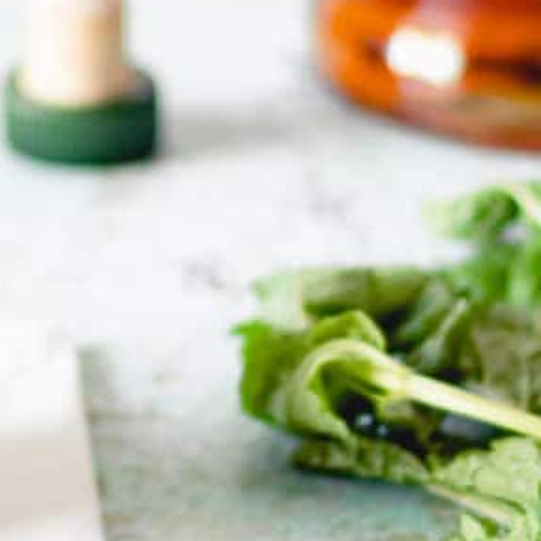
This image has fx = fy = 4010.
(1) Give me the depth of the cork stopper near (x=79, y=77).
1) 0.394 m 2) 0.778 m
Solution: 2
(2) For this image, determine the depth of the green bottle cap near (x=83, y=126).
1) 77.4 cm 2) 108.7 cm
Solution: 1
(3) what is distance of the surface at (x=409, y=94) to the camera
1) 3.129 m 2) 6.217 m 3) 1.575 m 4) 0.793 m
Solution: 4
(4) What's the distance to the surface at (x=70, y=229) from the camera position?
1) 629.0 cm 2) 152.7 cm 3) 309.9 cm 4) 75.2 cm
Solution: 4
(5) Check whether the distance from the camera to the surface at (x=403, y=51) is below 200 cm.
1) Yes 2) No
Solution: 1
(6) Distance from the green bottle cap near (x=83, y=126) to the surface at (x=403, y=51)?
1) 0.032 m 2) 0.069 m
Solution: 2
